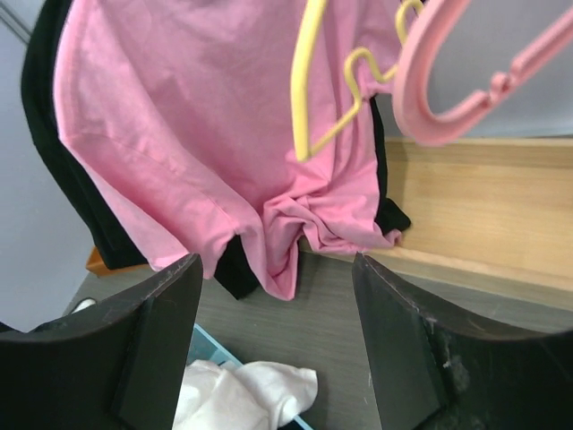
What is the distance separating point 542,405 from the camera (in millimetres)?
47

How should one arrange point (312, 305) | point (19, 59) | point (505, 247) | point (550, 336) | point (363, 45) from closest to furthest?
point (550, 336)
point (363, 45)
point (505, 247)
point (312, 305)
point (19, 59)

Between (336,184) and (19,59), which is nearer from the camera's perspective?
(336,184)

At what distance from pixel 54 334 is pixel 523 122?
2.394 ft

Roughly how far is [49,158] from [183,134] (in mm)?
141

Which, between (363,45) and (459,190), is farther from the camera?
(459,190)

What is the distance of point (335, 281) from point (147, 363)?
504 mm

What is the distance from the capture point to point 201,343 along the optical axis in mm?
562

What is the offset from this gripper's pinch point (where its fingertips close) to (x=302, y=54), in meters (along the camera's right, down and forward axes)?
(0.013, -0.108, 0.043)

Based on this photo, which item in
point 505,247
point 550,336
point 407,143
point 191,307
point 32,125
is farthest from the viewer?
point 407,143

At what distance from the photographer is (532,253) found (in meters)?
0.470

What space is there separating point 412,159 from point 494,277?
0.905 feet

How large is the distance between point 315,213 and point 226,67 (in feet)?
0.707

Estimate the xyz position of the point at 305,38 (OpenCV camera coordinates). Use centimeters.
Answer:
(1.3, -9.8, 19.0)

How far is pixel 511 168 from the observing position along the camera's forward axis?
55.4 cm

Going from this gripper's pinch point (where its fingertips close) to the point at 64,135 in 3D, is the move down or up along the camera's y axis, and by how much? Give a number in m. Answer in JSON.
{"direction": "up", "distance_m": 0.092}

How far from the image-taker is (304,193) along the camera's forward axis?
1.588 feet

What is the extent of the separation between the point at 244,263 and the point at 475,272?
1.070 ft

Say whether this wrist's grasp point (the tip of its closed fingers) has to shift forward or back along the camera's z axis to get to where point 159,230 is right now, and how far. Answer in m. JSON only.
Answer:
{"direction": "forward", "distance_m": 0.231}

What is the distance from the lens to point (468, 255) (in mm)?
503

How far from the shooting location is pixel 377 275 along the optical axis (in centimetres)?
11.4

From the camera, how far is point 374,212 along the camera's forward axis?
479 mm

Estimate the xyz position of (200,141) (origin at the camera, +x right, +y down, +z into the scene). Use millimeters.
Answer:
(-91, -88, 396)

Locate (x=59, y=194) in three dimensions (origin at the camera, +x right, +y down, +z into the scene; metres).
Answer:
(-0.540, -0.059, 0.846)

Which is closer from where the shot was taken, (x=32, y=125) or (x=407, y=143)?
(x=32, y=125)

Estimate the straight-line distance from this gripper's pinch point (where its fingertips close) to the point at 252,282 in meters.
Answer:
0.480

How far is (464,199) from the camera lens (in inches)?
21.97
